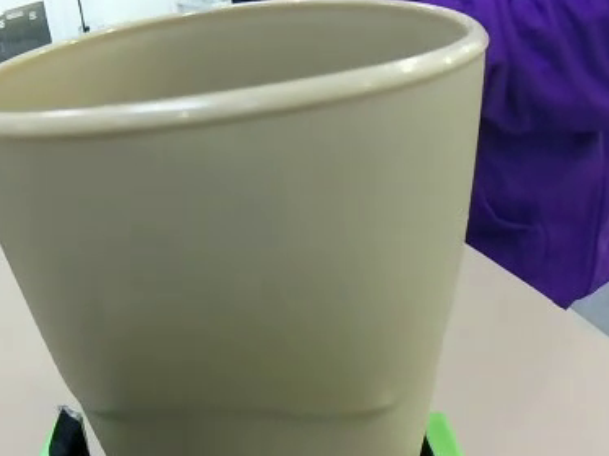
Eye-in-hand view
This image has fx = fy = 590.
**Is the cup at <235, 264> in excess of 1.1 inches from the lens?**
Yes.

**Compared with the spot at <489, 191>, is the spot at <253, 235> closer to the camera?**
Yes.

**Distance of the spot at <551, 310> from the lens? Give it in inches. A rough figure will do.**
11

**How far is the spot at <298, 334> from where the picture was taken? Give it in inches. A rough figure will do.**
3

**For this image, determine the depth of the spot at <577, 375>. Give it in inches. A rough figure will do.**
9

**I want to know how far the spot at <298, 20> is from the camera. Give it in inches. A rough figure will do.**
4

